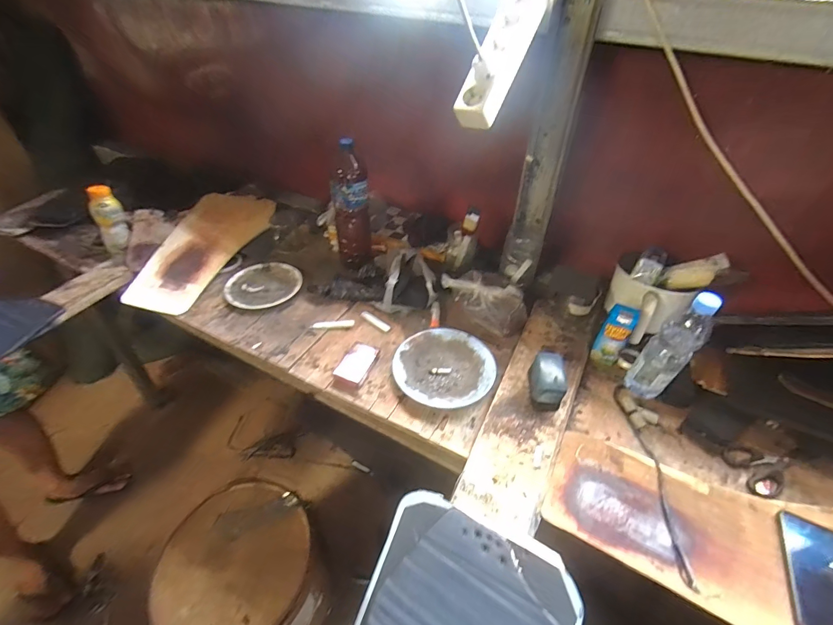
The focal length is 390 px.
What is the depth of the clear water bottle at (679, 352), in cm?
66.9
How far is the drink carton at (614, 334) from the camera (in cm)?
77.2
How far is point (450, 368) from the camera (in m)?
0.757
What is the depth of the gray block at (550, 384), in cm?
71.4
